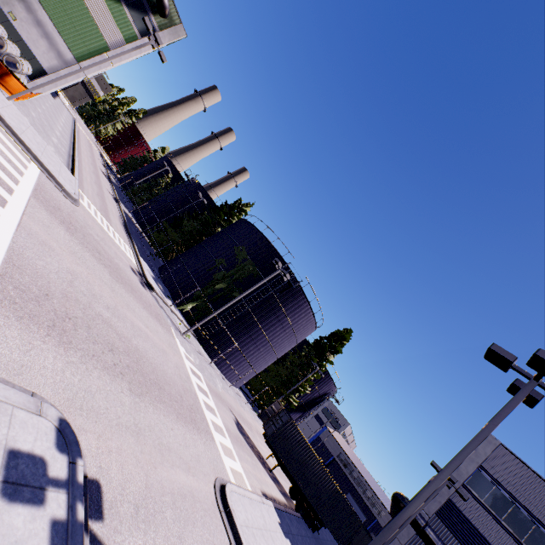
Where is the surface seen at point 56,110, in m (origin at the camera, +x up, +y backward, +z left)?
(21.86, -36.72, 29.09)

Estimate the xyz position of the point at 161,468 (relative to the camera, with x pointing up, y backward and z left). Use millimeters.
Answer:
(-5858, -8133, 3317)

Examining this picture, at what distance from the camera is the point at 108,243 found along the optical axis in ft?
62.1

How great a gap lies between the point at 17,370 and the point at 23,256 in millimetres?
4340

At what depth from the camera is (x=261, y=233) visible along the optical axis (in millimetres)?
31469

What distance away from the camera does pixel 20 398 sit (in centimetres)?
486

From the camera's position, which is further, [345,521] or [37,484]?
[345,521]

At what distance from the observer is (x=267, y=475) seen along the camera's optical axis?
66.9ft

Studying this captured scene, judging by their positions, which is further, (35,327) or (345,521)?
(345,521)

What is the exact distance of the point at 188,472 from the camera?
9.54m

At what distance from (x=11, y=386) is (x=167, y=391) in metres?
7.86

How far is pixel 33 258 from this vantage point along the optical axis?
28.7 feet

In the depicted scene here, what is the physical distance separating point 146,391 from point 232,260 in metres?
20.5

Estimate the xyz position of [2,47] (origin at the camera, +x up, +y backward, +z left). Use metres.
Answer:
(16.57, -20.05, 19.89)

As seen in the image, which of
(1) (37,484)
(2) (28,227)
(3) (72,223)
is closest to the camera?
(1) (37,484)

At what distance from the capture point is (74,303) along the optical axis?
9383 millimetres

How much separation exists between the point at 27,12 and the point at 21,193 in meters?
21.2

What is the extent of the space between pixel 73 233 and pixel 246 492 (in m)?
15.1

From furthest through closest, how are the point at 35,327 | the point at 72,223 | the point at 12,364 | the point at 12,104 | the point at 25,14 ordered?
the point at 25,14 > the point at 12,104 > the point at 72,223 > the point at 35,327 > the point at 12,364

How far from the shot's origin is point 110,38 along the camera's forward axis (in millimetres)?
23625

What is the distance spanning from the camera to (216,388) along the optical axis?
2255cm

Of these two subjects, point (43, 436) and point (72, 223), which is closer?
point (43, 436)

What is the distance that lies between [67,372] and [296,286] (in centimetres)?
2458
